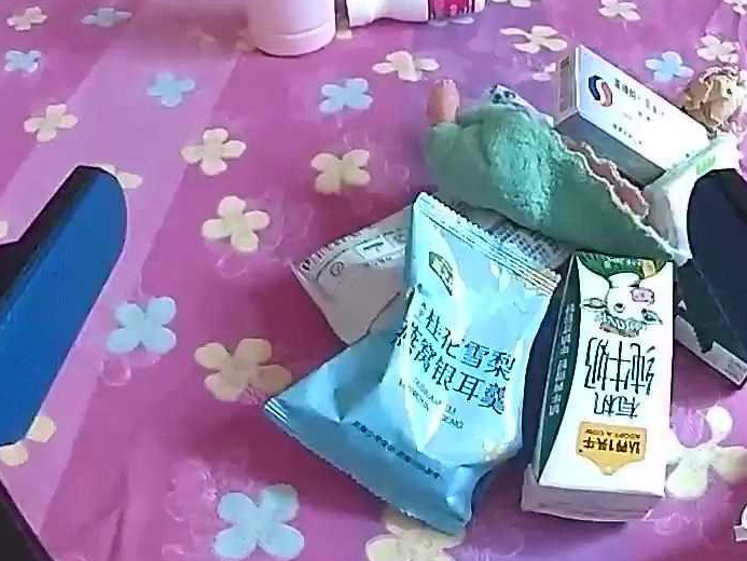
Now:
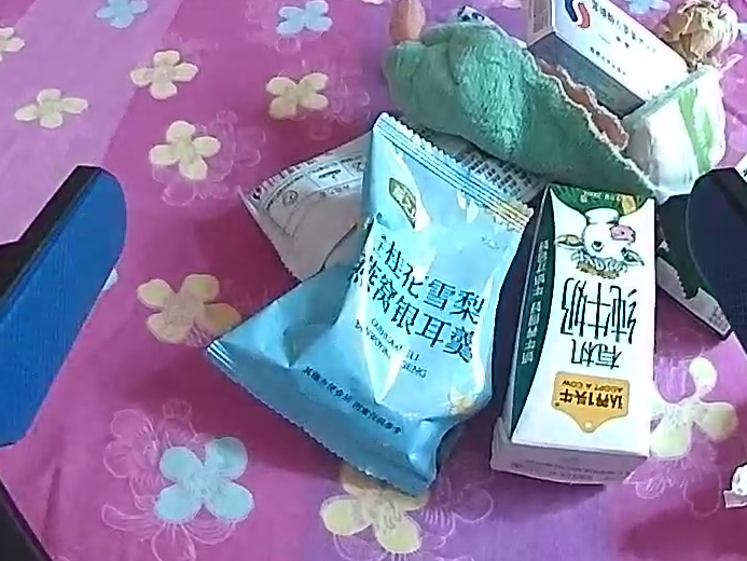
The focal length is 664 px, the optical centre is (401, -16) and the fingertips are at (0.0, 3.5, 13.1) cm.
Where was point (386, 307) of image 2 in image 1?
[426, 367]
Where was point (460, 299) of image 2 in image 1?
[494, 358]
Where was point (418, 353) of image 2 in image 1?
[456, 407]
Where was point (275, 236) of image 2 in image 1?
[324, 304]
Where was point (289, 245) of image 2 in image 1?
[336, 312]
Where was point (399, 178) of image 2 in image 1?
[437, 251]
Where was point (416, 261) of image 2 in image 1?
[454, 325]
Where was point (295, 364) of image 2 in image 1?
[345, 418]
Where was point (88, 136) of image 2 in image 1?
[144, 210]
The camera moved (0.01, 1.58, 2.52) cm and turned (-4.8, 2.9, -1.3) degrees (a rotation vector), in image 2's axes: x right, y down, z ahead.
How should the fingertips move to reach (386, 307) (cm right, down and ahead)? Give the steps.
Same point in image 1: (426, 367)
Lens distortion: too large to triangulate
Estimated depth ≈ 20.5 cm
Right of the camera ≈ -0.5 cm
Down from the camera ≈ 10.9 cm
From the fingertips = (right, down, depth) − fingertips = (-0.5, 10.9, 20.5) − (0.0, 3.5, 13.1) = (-0.5, 7.4, 7.4) cm
If I closed now, would that point be between the fingertips? no
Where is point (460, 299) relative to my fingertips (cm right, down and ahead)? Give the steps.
Same point in image 1: (494, 358)
Lens distortion: too large to triangulate
Estimated depth ≈ 22.1 cm
Right of the camera ≈ 2.1 cm
Down from the camera ≈ 11.4 cm
From the fingertips = (right, down, depth) − fingertips = (2.1, 11.4, 22.1) − (0.0, 3.5, 13.1) = (2.1, 7.9, 9.0) cm
If I closed now, would that point be between the fingertips? no
